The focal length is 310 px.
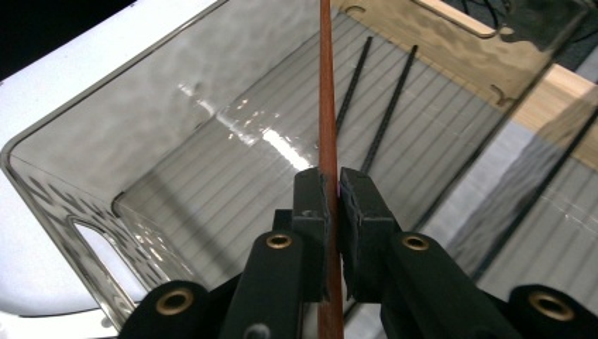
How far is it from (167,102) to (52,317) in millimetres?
134

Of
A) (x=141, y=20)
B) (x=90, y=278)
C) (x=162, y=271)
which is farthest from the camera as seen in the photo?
(x=141, y=20)

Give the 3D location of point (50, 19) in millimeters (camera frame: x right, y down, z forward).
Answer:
(-235, -142, 289)

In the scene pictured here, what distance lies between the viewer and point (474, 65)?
226mm

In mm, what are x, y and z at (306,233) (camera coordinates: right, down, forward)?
(2, 15, 72)

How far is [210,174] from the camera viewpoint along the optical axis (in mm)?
207

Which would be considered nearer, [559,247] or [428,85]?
[559,247]

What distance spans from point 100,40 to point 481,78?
31.3 centimetres

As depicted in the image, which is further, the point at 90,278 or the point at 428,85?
the point at 428,85

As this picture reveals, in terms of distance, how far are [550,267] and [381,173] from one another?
0.357 ft

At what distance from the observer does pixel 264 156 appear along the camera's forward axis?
211mm

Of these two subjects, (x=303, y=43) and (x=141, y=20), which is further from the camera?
(x=141, y=20)

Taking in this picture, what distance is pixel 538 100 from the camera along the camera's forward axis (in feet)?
0.681

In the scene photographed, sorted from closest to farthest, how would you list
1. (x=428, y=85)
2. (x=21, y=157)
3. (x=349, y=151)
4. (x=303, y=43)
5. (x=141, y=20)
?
(x=21, y=157) < (x=349, y=151) < (x=428, y=85) < (x=303, y=43) < (x=141, y=20)

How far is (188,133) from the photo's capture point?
0.710ft

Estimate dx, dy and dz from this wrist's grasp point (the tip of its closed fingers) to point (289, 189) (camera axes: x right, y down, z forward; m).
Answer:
(-0.015, 0.007, 0.088)

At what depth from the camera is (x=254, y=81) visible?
235 mm

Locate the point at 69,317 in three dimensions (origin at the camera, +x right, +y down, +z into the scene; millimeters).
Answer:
(-123, 80, 164)

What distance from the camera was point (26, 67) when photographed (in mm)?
255

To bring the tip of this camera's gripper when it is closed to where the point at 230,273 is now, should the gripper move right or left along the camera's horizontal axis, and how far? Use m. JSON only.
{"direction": "left", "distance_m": 0.049}

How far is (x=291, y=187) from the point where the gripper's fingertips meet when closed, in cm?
9.0

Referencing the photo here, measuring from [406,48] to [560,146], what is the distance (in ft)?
0.464

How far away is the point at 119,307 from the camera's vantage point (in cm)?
11.2

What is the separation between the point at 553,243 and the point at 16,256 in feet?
1.080

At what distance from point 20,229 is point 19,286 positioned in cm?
3.7

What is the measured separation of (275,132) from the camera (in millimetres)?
218

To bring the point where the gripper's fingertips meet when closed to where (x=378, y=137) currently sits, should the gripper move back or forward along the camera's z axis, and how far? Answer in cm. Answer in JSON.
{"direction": "forward", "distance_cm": 9.8}
